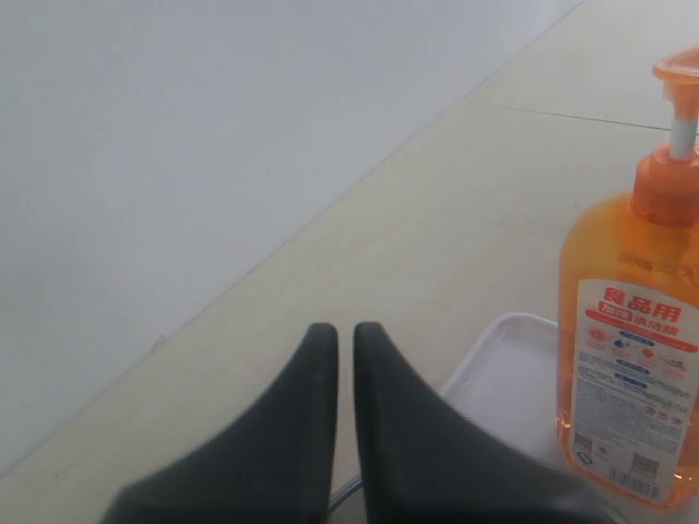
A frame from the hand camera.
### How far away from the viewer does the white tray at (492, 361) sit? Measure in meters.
0.479 meters.

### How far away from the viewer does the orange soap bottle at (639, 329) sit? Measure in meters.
0.261 meters.

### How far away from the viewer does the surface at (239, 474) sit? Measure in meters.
0.066 meters.

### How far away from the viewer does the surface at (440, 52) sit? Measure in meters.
0.788 meters.

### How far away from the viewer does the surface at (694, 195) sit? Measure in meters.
0.231 meters.

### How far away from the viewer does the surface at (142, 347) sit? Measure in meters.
0.567 meters.

